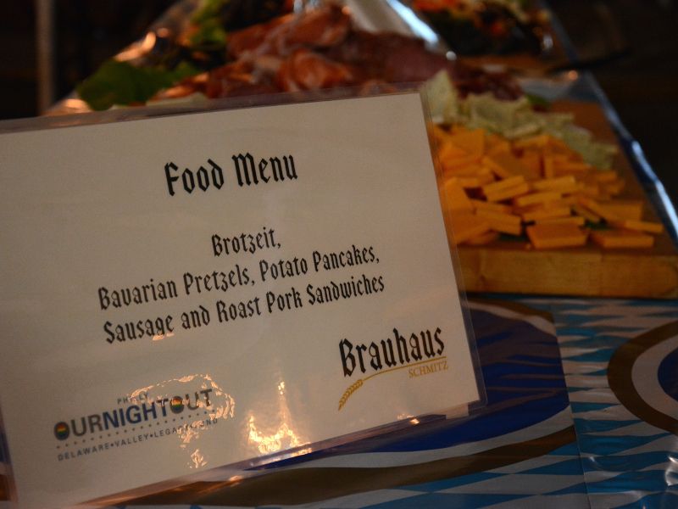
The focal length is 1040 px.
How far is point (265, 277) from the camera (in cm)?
69.2
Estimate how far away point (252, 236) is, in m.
0.691
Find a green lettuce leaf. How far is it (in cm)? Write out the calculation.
Location: (128, 83)
Endpoints: (77, 92), (197, 70)
Span in the image = sqrt((197 - 77)^2 + (92 - 70)^2) = 122 px
True span: about 13.0 cm
Distance = focal length * true span / span in the image = 1040 * 13.0 / 122 = 110.8 cm
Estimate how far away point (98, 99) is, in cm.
107.3
